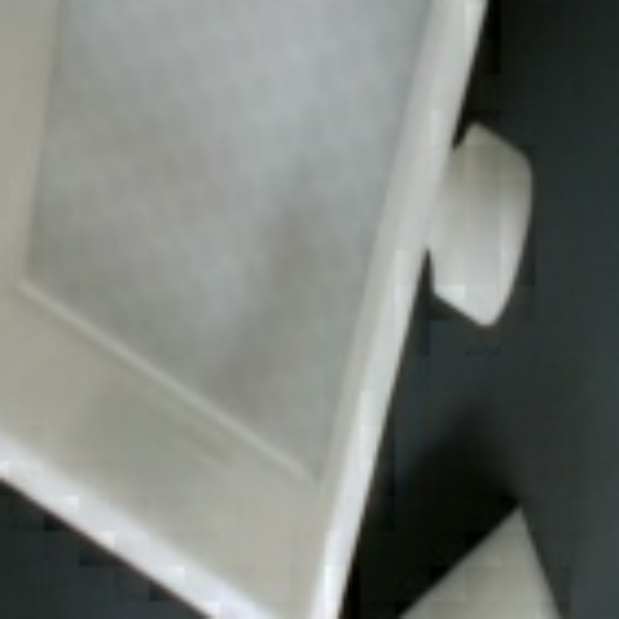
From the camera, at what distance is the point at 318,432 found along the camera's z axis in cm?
16.6

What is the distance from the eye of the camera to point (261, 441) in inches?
6.61

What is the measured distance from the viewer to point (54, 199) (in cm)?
16.3

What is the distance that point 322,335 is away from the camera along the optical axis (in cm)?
16.3

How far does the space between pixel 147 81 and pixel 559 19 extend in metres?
0.090

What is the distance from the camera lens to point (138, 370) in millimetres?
167

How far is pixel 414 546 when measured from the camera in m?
0.169

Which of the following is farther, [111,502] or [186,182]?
[186,182]

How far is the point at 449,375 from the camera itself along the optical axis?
0.161 m

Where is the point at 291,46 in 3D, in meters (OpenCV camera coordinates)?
(-0.004, -0.033, 0.153)

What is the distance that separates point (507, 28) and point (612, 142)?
27mm

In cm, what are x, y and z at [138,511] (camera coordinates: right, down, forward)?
(-3.4, 2.3, 13.8)

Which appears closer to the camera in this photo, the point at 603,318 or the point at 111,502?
the point at 111,502

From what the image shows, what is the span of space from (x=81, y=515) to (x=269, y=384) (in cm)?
4.8

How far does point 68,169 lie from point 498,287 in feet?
0.323

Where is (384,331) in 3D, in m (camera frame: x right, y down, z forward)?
(0.013, 0.002, 0.121)

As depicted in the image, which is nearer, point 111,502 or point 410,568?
point 111,502

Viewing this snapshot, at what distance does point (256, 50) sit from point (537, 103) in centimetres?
6.1

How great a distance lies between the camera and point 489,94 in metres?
0.151

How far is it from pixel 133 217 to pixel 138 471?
3.6 cm

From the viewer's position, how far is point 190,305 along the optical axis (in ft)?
0.539
